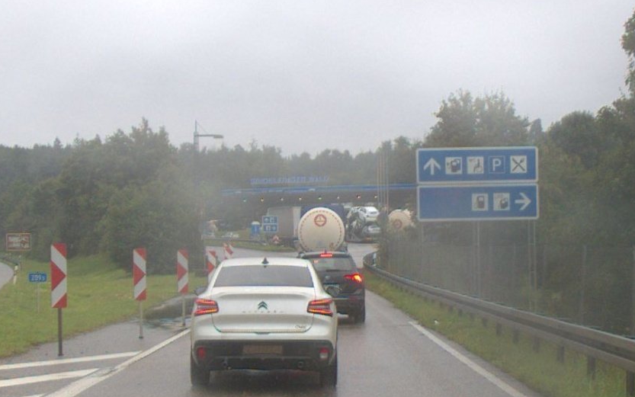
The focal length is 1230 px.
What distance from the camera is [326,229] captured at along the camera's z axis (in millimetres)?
54358

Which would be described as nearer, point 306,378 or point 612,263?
point 306,378

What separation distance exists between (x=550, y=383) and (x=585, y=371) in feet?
6.33

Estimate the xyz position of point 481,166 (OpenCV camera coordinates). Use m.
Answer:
(6.07, -1.11, 45.87)

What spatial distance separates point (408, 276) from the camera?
45.7 metres

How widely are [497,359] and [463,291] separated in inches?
479

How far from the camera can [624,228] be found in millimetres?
20408

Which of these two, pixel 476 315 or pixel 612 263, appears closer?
pixel 612 263

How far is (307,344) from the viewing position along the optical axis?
13.7 meters

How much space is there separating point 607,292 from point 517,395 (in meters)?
6.39

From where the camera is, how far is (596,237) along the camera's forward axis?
20.1 m

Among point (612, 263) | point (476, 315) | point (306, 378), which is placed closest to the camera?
point (306, 378)

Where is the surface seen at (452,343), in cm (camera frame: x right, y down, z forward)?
(245, 251, 2231)

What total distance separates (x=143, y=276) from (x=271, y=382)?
38.3ft

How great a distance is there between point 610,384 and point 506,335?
913 cm

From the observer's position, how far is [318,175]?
54.5m

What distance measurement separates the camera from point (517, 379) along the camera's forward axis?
52.0ft

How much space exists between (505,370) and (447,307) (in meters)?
15.6

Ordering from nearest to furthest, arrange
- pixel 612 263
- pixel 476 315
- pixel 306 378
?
pixel 306 378 → pixel 612 263 → pixel 476 315

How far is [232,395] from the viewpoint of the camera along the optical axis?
44.7ft

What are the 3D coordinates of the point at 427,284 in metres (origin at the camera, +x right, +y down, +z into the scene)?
(3.32, 2.49, 37.28)

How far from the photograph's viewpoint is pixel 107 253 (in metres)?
20.1
